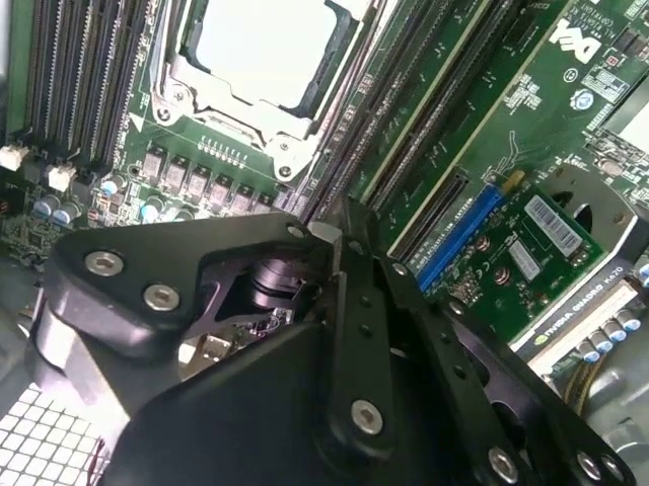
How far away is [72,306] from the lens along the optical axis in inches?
2.69

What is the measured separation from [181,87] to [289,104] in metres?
0.04

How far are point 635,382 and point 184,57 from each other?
26.8 cm

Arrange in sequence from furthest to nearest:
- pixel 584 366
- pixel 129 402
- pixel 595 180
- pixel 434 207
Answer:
pixel 584 366, pixel 434 207, pixel 595 180, pixel 129 402

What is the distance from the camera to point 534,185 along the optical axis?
0.507 ft

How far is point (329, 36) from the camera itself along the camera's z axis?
146 mm

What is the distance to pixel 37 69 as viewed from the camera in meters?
0.16

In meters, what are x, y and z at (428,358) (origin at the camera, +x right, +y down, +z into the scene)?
(0.023, 0.026, 0.089)

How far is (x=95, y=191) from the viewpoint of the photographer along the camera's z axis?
190 mm

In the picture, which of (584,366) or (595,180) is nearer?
(595,180)

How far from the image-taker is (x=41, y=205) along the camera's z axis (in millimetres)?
186

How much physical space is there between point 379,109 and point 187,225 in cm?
10.0

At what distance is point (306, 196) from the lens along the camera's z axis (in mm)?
186

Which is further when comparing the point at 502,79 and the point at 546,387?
the point at 502,79

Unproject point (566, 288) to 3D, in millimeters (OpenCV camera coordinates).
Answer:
(74, 15, 122)

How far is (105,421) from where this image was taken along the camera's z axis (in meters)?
0.07

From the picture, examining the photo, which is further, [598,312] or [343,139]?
[598,312]

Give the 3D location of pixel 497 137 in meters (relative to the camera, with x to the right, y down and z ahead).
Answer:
(0.074, -0.043, 0.169)

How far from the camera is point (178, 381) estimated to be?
71mm

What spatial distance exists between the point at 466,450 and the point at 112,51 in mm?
176

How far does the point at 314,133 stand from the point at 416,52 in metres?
0.05

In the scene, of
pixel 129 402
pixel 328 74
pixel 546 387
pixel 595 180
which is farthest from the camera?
pixel 328 74

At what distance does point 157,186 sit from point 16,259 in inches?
3.91
